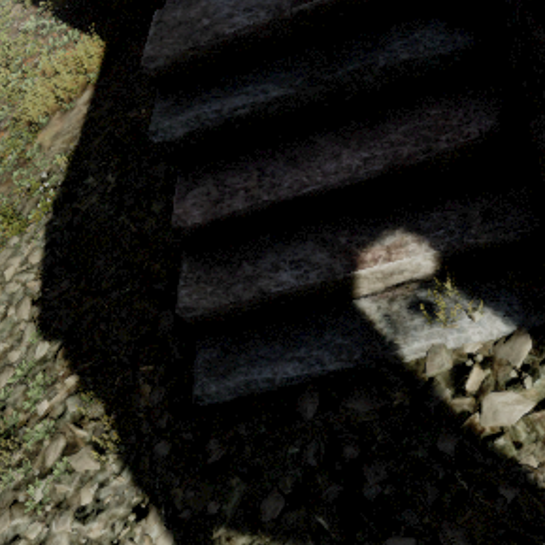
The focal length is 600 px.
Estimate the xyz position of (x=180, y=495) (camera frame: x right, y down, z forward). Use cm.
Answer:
(-59, 143, 380)

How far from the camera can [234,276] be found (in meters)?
4.07

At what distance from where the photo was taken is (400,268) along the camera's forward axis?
376 centimetres

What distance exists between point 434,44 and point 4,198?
528cm

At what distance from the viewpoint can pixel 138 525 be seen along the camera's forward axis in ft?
12.5

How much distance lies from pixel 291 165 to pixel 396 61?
3.08ft

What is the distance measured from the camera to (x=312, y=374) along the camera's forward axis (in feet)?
12.4

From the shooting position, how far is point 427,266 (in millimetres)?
3751

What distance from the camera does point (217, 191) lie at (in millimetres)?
4250

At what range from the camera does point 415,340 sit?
11.9 feet

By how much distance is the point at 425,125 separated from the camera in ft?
12.7

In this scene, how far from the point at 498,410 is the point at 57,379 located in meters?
3.44

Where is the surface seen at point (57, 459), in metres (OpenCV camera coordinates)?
(-1.59, 1.39, 4.43)

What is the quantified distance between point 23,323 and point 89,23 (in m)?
5.28

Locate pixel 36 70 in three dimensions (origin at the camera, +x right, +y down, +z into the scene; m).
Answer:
(-3.33, -2.84, 8.72)

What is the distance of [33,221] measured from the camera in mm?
6526

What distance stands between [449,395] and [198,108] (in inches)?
102
